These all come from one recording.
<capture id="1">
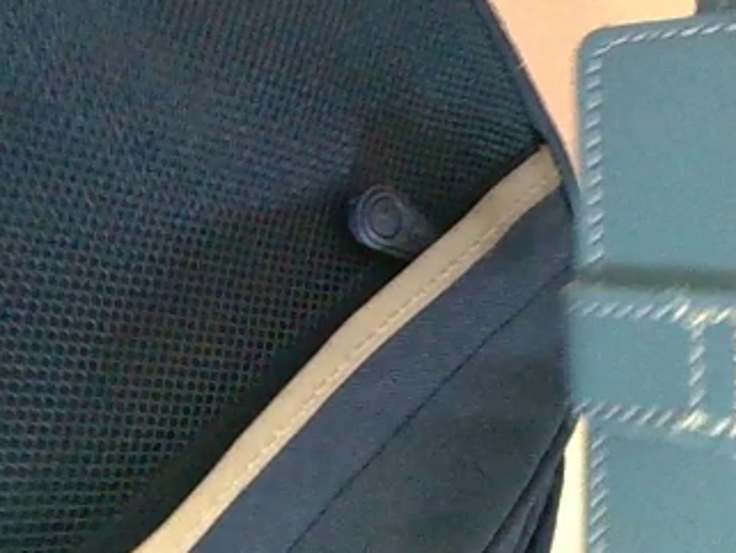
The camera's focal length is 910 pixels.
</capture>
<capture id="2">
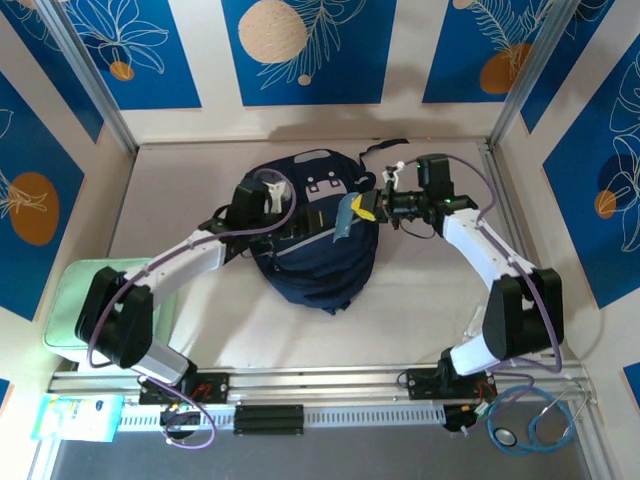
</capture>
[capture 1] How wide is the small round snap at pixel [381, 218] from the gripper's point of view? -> 18 mm
